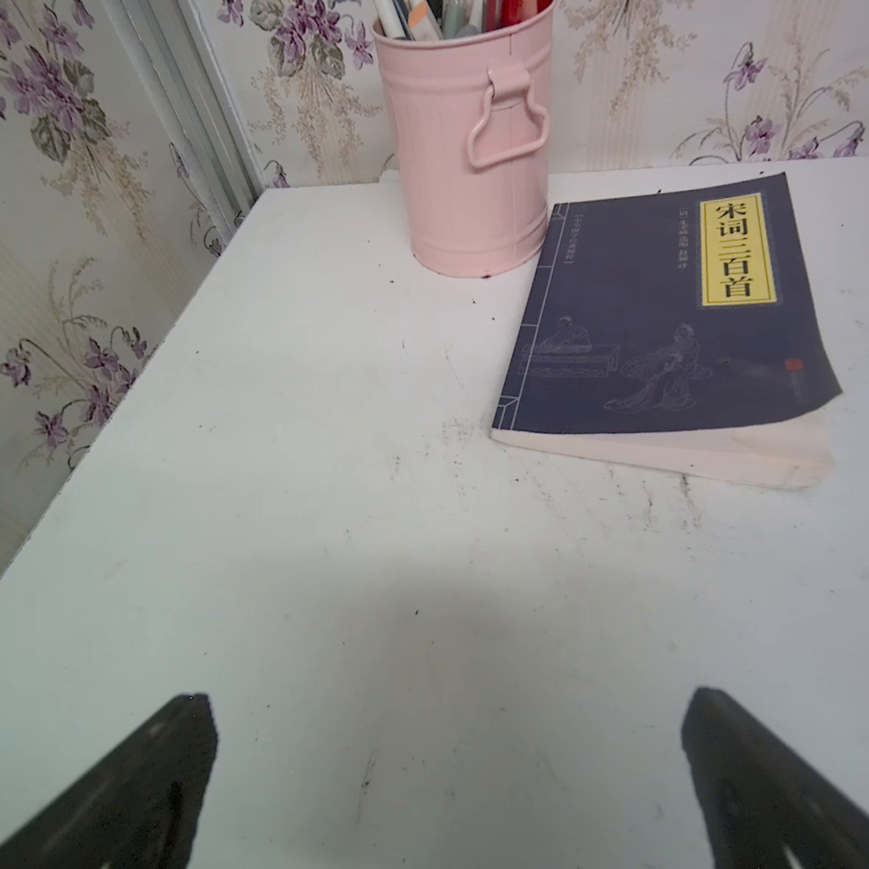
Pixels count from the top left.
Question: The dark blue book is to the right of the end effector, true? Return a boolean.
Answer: true

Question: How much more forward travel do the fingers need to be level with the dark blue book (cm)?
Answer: about 15.2 cm

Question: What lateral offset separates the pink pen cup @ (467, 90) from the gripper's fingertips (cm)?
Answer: 0.7 cm to the right

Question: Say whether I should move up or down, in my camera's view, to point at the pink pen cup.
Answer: up

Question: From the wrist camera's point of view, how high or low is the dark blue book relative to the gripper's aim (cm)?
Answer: 1.1 cm up

